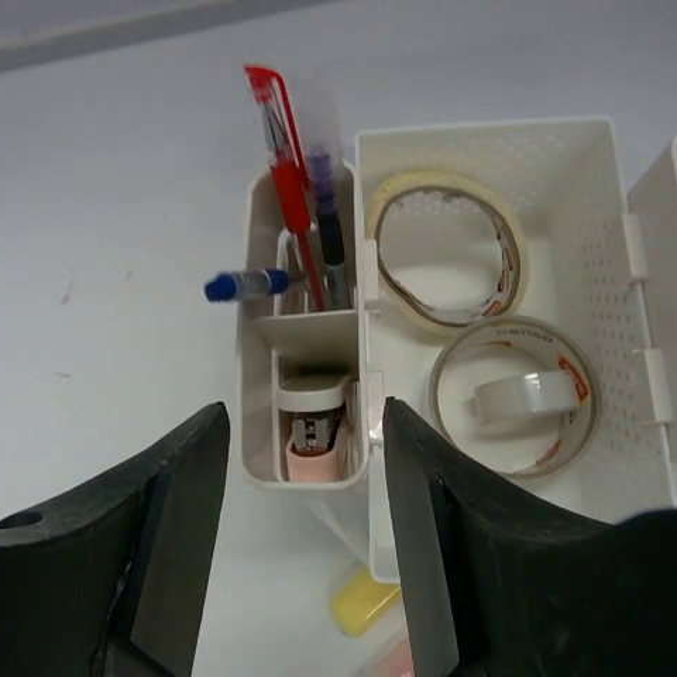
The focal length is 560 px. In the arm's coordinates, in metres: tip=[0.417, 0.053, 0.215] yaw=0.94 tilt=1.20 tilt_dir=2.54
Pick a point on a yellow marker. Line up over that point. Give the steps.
Yellow marker: pixel (364, 600)
Where the gripper would land: (332, 453)
Error right in the image: about 0.007 m
Error up in the image: about -0.064 m
Image right, in the arm's axes = (cos(yaw), sin(yaw)) = (cos(0.94), sin(0.94)) = (0.590, 0.808)
Image up, in the arm's axes = (-sin(yaw), cos(yaw)) = (-0.808, 0.590)
Move = error right * image right + error up * image up = 0.007 * (0.590, 0.808) + (-0.064) * (-0.808, 0.590) = (0.056, -0.032) m
Goal = tip + move = (0.417, 0.053) + (0.056, -0.032) = (0.473, 0.021) m
Length of the move = sqrt(0.056^2 + (-0.032)^2) = 0.064 m
Lined up before moving (within 0.02 m)? 0.064 >= 0.02, so no
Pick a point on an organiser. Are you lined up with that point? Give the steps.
Organiser: pixel (674, 332)
Where the gripper would land: (332, 453)
Error right in the image: about 0.132 m
Error up in the image: about 0.038 m
Image right, in the arm's axes = (cos(yaw), sin(yaw)) = (cos(0.94), sin(0.94)) = (0.590, 0.808)
Image up, in the arm's axes = (-sin(yaw), cos(yaw)) = (-0.808, 0.590)
Move = error right * image right + error up * image up = 0.132 * (0.590, 0.808) + 0.038 * (-0.808, 0.590) = (0.047, 0.129) m
Goal = tip + move = (0.417, 0.053) + (0.047, 0.129) = (0.464, 0.182) m
Length of the move = sqrt(0.047^2 + 0.129^2) = 0.137 m
Lined up (within 0.02 m)? 0.137 >= 0.02, so no
